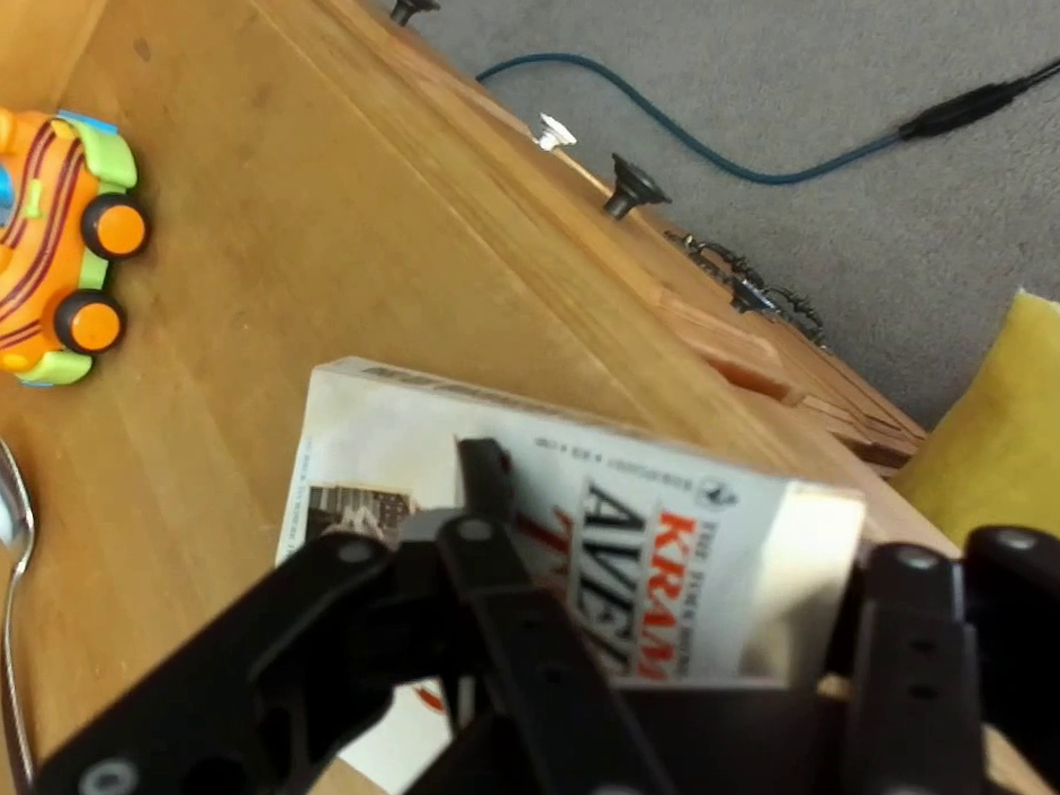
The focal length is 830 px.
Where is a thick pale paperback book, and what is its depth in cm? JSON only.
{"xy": [690, 550], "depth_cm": 13.0}
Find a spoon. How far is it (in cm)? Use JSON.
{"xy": [5, 491], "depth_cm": 40.6}
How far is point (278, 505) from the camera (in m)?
0.291
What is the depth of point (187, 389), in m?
0.336
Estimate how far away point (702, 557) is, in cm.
12.8
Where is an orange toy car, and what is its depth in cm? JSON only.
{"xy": [25, 249], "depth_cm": 34.7}
